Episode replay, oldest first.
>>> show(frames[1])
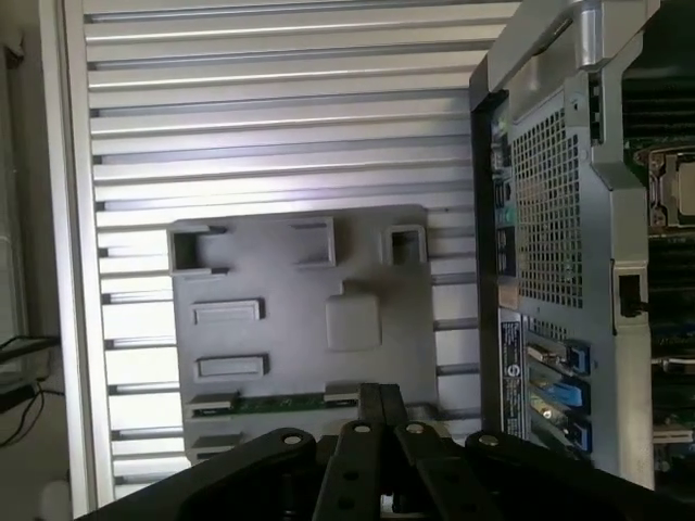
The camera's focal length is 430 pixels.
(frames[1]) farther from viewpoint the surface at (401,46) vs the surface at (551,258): The surface at (401,46)
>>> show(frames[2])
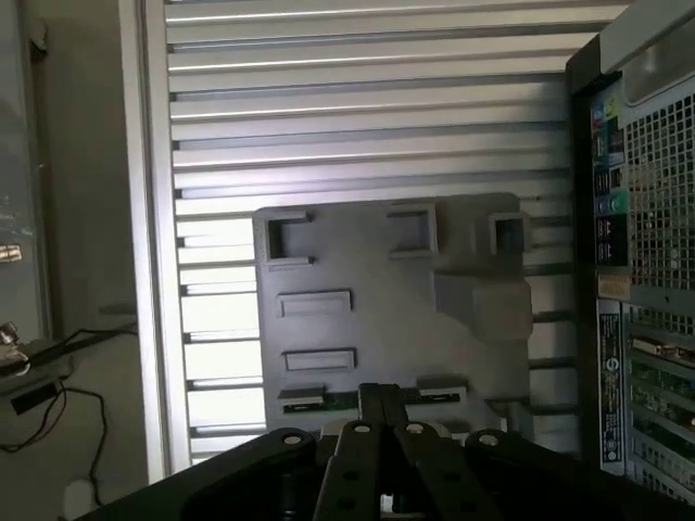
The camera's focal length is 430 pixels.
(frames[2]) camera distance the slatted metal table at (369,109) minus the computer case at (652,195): 8cm
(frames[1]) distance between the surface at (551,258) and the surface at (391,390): 16cm
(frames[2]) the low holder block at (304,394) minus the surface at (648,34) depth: 8cm
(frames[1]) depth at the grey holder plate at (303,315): 36cm
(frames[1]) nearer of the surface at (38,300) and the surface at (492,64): The surface at (492,64)
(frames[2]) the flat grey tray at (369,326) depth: 35cm
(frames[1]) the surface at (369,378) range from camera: 36cm
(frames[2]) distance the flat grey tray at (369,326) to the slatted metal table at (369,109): 18cm
